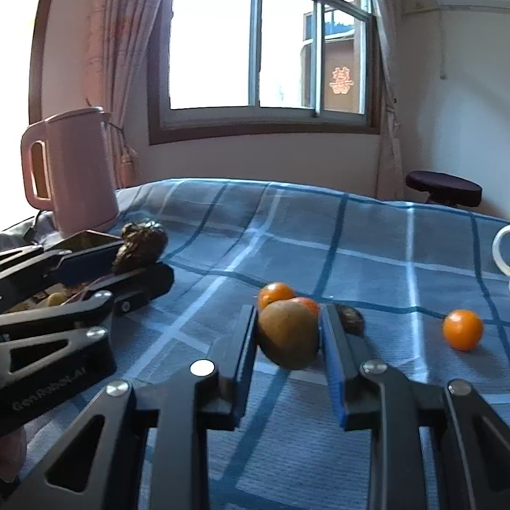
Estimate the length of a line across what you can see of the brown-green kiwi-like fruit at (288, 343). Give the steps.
Physical size ≈ 2.7 cm
Endpoints: (288, 300), (288, 369)
Size in pixels = 369 − 300 = 69 px
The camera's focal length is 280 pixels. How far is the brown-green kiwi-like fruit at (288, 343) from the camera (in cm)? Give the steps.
Depth = focal length × physical size / size in pixels = 280 × 2.7 / 69 = 11.0 cm
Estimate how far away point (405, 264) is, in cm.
34.8
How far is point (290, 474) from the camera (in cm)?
12.3
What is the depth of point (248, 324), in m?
0.104
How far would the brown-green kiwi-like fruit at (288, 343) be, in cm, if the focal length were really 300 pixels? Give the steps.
Depth = focal length × physical size / size in pixels = 300 × 2.7 / 69 = 11.7 cm
